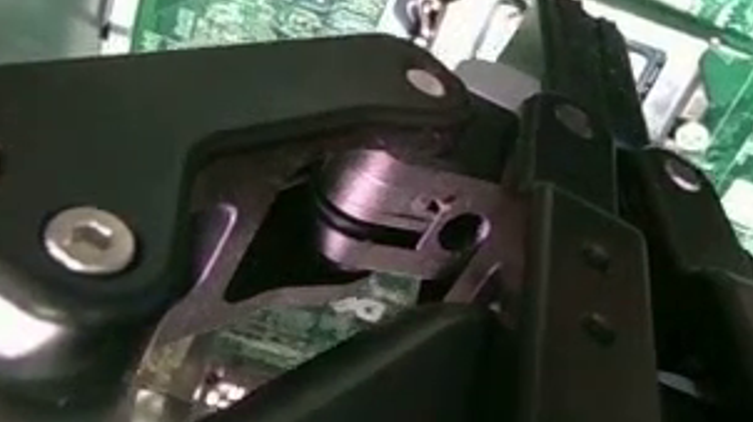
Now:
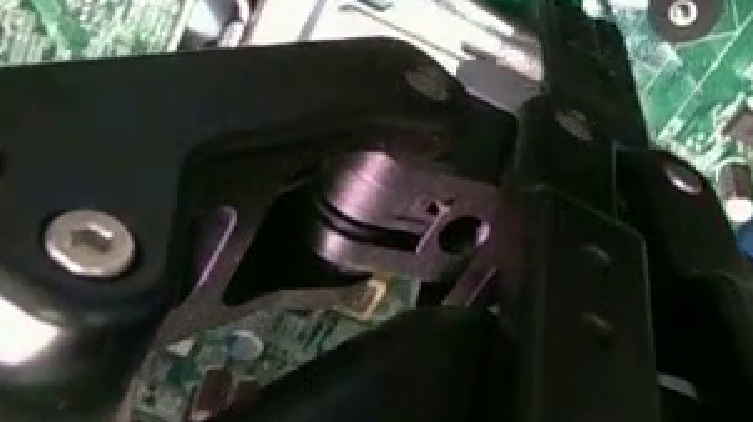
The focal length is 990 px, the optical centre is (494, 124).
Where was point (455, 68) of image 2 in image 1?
hidden
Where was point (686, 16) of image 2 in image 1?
out of view
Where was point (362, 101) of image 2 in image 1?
on the gripper
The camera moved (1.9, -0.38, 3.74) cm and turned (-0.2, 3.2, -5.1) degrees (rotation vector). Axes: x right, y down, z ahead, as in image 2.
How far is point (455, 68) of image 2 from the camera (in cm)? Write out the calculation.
Match in image 1: hidden, so can't triangulate
Depth ≈ 16.5 cm
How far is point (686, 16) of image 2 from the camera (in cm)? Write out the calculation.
Match in image 1: out of view, so can't triangulate
Depth ≈ 16.6 cm
